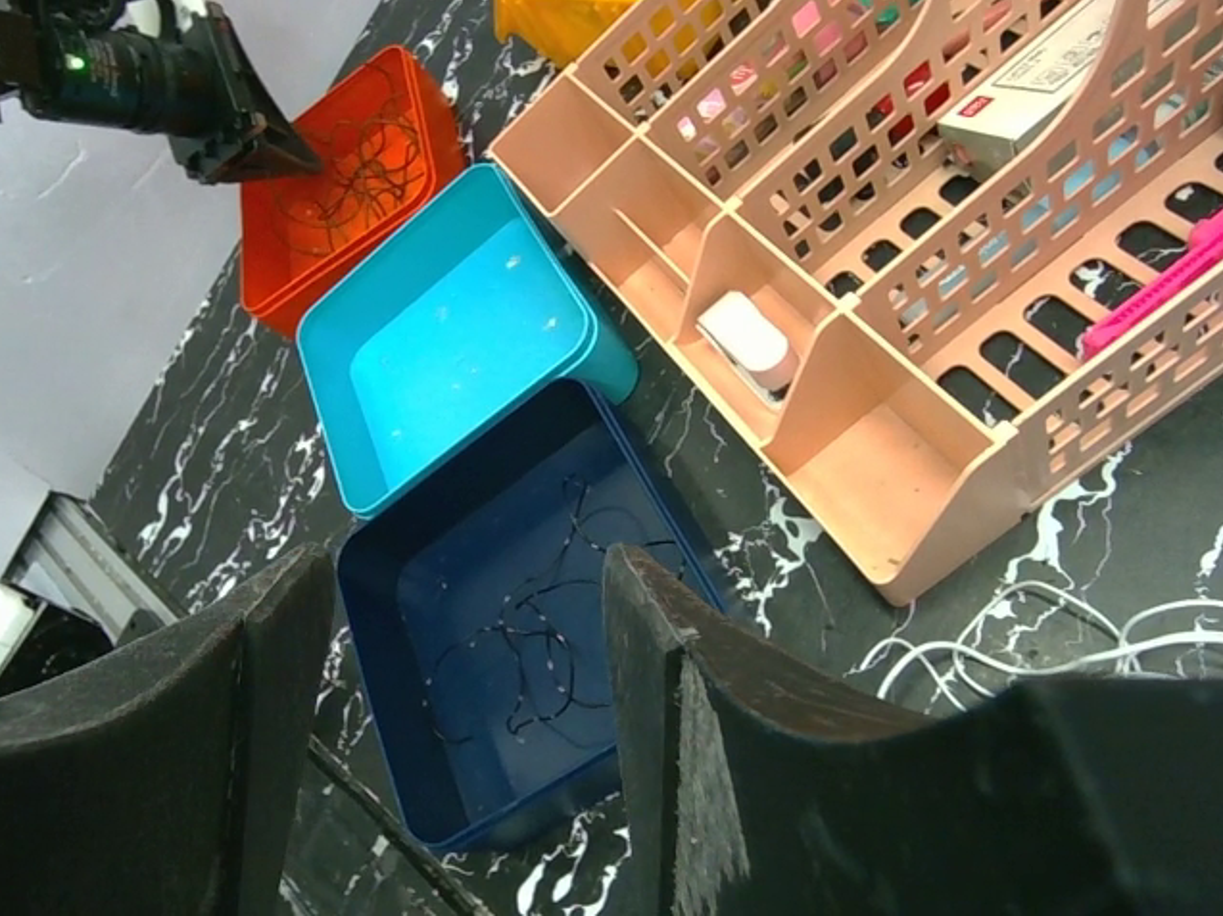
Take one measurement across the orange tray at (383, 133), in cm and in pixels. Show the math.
Physical size ~ 21.7 cm
Edge pixels: (240, 282), (439, 85)
Size in pixels = sqrt((439 - 240)**2 + (282 - 85)**2) = 280 px
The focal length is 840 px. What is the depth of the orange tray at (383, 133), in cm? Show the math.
Distance from the camera = focal length * physical size / size in pixels = 840 * 21.7 / 280 = 65.1 cm
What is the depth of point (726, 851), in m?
0.070
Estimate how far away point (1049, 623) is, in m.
0.330
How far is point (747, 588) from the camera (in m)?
0.402
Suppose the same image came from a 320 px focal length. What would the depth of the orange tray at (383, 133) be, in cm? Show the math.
Distance from the camera = focal length * physical size / size in pixels = 320 * 21.7 / 280 = 24.8 cm
